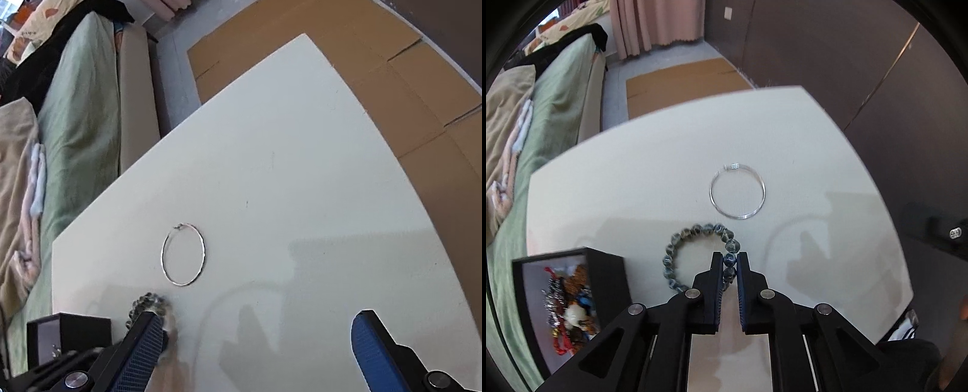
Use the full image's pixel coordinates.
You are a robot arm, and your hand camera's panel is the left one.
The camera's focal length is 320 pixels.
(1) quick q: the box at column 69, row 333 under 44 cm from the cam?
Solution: Yes
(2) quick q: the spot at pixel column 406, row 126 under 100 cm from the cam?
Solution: Yes
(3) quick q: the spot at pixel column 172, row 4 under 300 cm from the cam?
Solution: Yes
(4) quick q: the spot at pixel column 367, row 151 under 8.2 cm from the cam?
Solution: No
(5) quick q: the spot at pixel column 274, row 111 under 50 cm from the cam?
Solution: Yes
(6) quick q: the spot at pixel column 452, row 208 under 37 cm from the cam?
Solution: No
